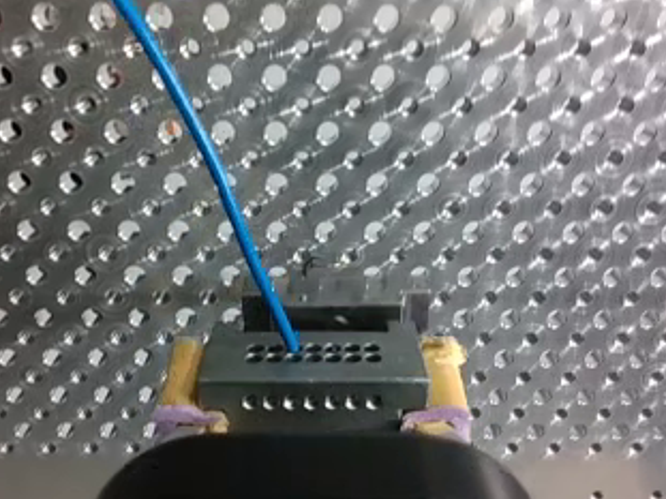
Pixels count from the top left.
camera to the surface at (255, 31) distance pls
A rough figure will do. 23 centimetres.
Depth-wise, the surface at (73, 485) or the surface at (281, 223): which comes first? The surface at (281, 223).
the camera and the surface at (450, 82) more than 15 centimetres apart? Yes.
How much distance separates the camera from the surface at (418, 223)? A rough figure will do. 26 centimetres.
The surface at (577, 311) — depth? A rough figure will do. 28 centimetres.
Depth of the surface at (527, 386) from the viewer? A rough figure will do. 30 centimetres.
